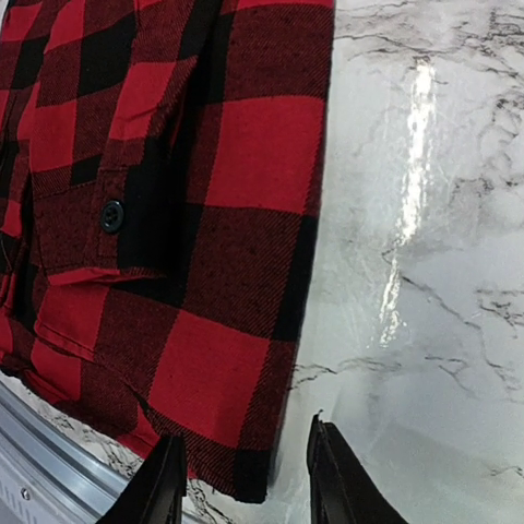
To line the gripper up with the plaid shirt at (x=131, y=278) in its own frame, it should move 1 inch left and 1 inch up.
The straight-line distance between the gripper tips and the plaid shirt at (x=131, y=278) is 3 inches.
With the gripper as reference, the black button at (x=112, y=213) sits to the left.
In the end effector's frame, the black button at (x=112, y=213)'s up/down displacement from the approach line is 2 inches up.
